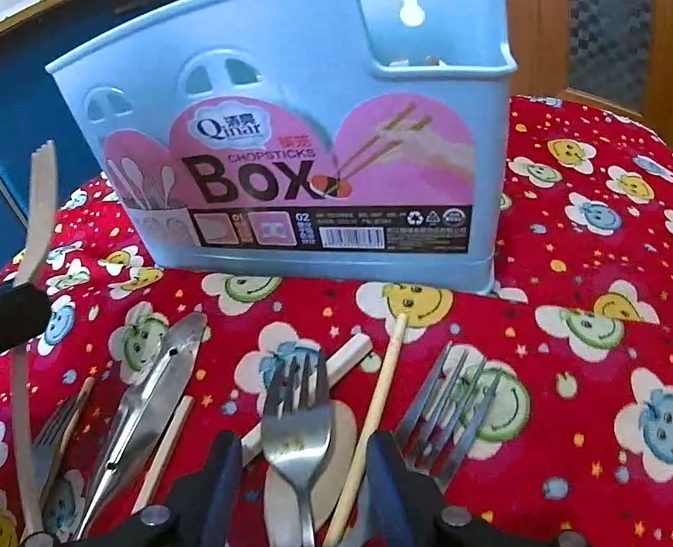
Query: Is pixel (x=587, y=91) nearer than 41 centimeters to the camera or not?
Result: no
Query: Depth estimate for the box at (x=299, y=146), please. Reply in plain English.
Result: The distance from the camera to the box at (x=299, y=146) comes out to 13.7 centimeters.
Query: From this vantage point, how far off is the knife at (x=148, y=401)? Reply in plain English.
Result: The distance between the lens and the knife at (x=148, y=401) is 14.0 centimeters.
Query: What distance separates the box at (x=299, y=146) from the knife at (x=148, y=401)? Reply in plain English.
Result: The distance from the box at (x=299, y=146) to the knife at (x=148, y=401) is 11.3 centimeters.
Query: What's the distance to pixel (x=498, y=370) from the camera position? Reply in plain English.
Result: Along the camera's viewing axis, pixel (x=498, y=370) is 13.2 centimeters out.
